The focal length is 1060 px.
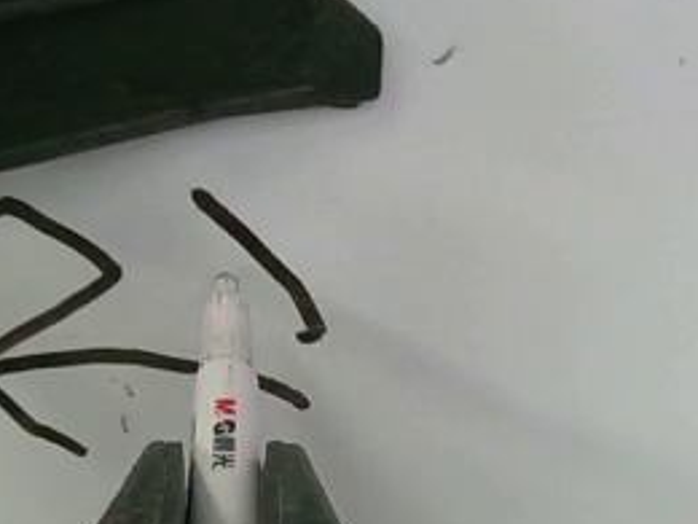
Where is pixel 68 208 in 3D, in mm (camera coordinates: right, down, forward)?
(-49, -9, 182)

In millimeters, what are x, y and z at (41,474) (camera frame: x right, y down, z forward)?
(-60, 42, 201)

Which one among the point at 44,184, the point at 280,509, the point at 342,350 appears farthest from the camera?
the point at 342,350

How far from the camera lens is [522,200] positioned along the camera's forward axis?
0.642ft

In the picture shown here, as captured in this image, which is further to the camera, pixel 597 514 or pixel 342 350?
pixel 597 514

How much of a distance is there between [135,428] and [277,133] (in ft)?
0.210

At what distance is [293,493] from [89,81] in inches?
2.99

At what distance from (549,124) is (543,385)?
0.054m

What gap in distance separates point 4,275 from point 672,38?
0.406ft

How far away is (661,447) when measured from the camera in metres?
0.226

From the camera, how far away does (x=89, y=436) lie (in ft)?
0.655

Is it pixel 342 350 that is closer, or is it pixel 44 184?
pixel 44 184

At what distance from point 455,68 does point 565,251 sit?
42 millimetres

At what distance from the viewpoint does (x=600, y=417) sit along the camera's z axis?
0.219 metres

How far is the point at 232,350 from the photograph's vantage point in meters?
0.162

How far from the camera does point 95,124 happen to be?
0.532ft

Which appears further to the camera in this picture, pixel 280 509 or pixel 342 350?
pixel 342 350

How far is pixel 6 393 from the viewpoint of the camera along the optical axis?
7.61 inches

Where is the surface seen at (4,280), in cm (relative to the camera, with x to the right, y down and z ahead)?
(-6.2, 0.3, 18.5)

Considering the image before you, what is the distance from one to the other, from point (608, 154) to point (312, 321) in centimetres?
6.1

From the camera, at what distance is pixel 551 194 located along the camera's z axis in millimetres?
196

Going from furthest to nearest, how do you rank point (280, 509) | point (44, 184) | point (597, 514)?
point (597, 514), point (44, 184), point (280, 509)

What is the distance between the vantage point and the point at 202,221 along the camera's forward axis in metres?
0.187
